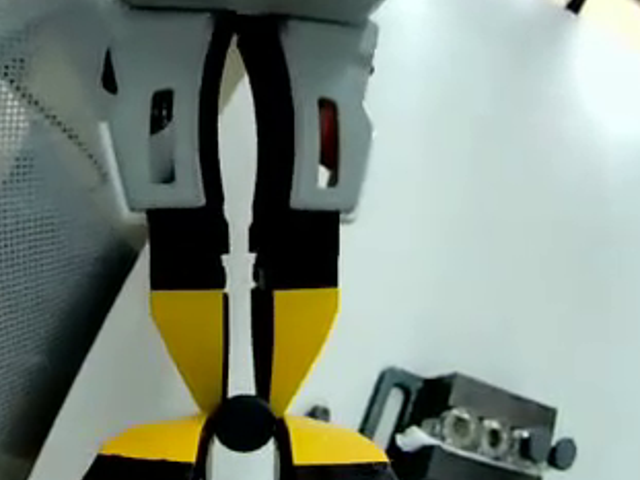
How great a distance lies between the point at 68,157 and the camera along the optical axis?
25.1cm

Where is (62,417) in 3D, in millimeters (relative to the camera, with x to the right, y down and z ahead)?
(-140, 105, 203)

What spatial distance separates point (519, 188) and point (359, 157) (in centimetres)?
28.7

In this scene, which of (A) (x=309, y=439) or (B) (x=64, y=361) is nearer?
(A) (x=309, y=439)

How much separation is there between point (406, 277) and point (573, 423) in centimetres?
18.1

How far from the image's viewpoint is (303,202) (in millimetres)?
126

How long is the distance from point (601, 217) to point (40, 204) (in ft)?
1.60

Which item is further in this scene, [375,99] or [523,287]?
[375,99]

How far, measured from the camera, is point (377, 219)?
12.31 inches

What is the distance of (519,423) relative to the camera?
0.717ft

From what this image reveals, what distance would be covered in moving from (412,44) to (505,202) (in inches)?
7.87

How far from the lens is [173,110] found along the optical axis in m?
0.11

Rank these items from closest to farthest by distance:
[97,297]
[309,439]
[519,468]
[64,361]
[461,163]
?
[309,439], [519,468], [64,361], [97,297], [461,163]

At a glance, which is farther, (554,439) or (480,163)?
(480,163)

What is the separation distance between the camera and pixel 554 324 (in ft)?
1.01

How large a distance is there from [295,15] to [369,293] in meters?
0.20

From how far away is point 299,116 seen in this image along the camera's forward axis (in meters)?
0.12

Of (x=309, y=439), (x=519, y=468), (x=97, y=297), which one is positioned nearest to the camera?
(x=309, y=439)

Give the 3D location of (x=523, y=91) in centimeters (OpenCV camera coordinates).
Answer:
(23.8, -15.9, 43.9)

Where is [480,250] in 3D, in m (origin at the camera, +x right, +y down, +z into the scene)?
(0.124, 0.009, 0.322)

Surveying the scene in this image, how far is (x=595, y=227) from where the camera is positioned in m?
0.37

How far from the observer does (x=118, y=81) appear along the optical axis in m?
0.10

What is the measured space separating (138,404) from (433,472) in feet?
0.54
